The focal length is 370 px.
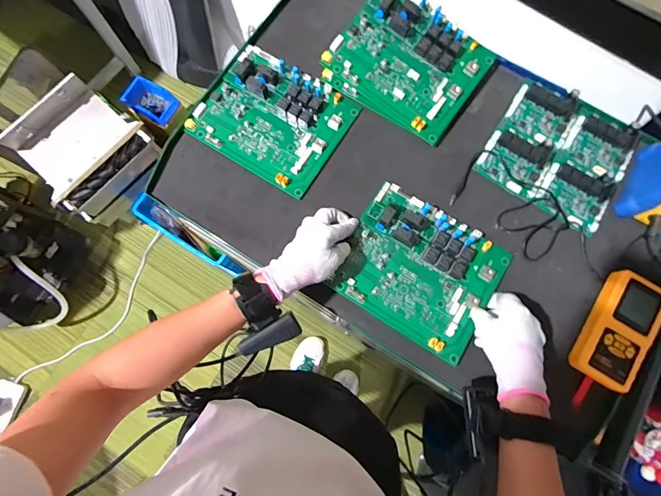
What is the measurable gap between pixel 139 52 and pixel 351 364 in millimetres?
1534

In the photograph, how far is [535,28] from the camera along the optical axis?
83.5 cm

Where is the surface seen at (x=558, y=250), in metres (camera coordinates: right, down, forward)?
(0.316, 0.003, 0.511)

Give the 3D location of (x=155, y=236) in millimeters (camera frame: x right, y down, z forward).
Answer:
(-645, -44, 1355)

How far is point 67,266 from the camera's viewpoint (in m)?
1.255

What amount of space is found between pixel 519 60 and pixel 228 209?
31.28 inches

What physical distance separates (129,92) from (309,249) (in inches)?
44.46

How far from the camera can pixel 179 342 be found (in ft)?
1.163

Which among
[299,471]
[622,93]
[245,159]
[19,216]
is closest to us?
[299,471]

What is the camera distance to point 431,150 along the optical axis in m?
0.543

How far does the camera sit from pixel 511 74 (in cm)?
56.0

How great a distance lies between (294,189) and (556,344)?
406 millimetres

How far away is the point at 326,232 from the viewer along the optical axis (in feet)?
1.451

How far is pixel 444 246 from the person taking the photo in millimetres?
493

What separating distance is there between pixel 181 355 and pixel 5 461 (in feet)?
0.509

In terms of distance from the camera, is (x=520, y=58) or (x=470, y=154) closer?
(x=470, y=154)

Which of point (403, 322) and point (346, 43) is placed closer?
point (403, 322)

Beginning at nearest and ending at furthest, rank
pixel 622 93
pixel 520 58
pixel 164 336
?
pixel 164 336 < pixel 622 93 < pixel 520 58

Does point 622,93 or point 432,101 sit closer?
point 432,101

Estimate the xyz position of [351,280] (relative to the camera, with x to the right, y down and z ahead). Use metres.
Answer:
(0.027, 0.043, 0.484)

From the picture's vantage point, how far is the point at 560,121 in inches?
21.51

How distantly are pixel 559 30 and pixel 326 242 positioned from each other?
2.603 feet

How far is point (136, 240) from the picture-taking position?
54.10 inches
